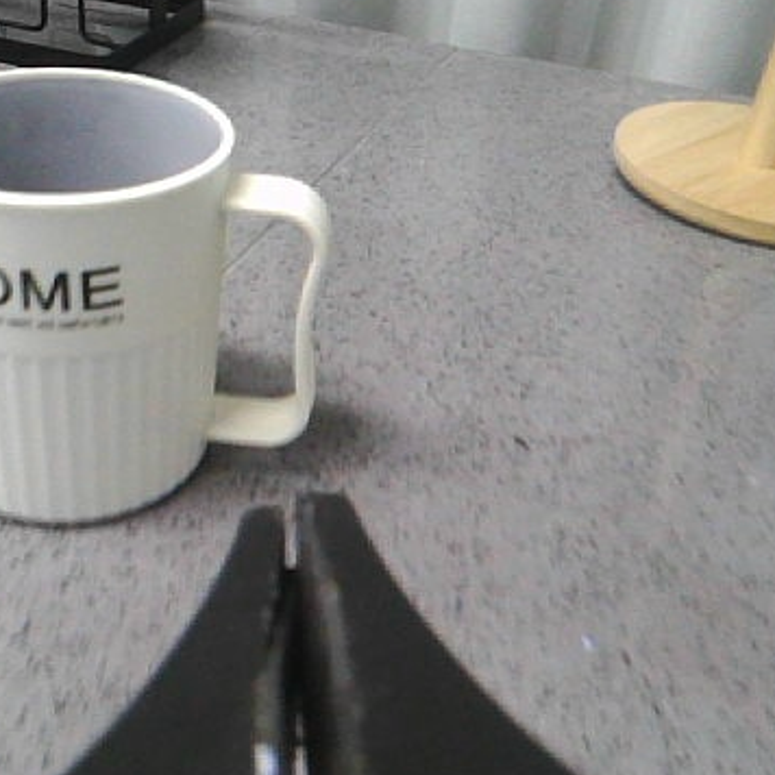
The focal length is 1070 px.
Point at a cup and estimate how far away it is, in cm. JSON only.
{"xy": [11, 271], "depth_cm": 22.8}
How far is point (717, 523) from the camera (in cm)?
29.1
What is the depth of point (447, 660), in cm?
8.1
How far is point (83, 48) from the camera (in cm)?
57.3
